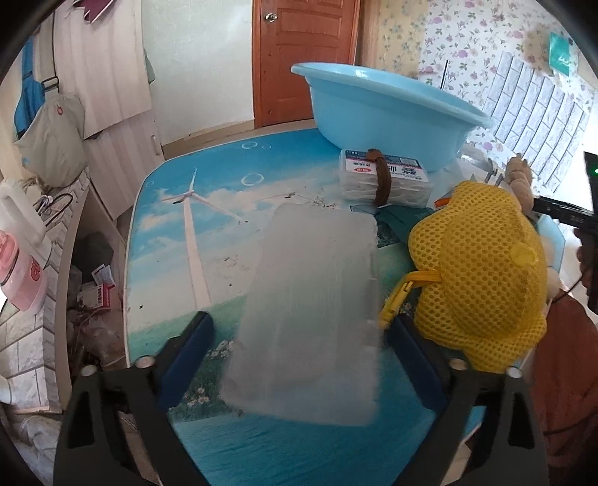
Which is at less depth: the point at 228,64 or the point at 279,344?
point at 279,344
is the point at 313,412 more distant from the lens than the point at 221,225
No
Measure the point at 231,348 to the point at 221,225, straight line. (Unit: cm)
8.9
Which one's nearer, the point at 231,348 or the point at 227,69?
point at 231,348
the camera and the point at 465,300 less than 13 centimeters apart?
Yes
